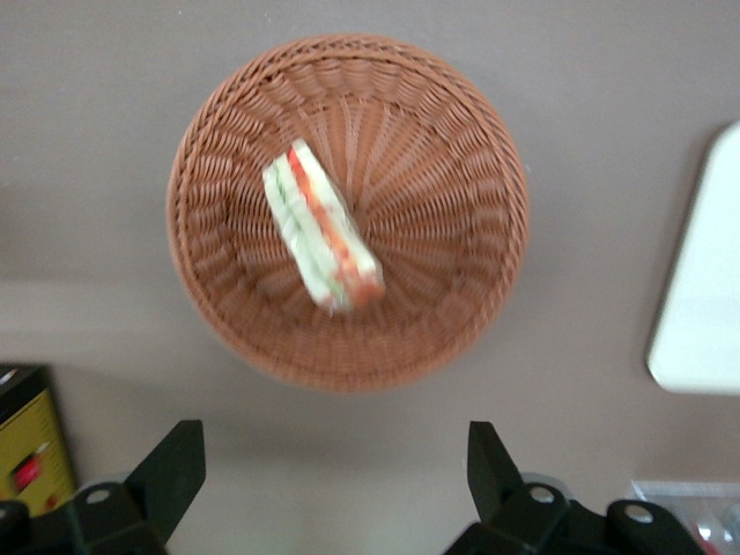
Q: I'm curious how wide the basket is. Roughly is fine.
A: 11 inches
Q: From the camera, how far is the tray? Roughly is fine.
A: 17 inches
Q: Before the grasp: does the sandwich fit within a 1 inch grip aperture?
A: no
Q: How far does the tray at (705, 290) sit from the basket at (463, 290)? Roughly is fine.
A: 10 inches
